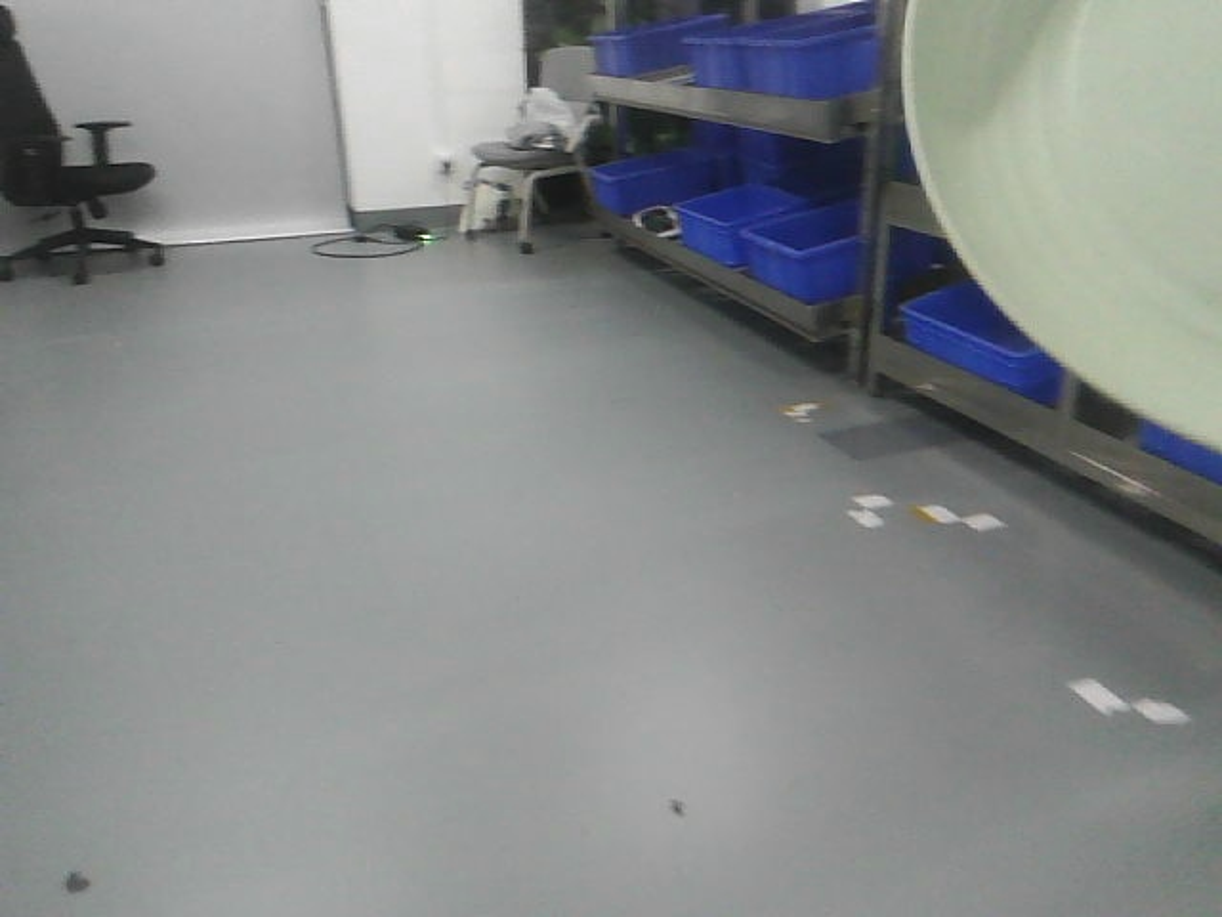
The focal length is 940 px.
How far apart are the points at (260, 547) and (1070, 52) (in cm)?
185.4
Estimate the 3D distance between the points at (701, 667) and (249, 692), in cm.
72.7
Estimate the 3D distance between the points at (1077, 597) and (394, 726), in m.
1.22
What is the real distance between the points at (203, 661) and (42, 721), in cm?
23.8
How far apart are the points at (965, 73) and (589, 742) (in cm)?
126.6
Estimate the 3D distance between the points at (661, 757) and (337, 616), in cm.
68.4
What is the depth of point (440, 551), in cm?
188.3
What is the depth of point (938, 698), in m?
1.44
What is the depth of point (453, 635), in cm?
162.6
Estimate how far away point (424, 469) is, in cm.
216.7
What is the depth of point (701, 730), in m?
1.40
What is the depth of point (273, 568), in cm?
188.3
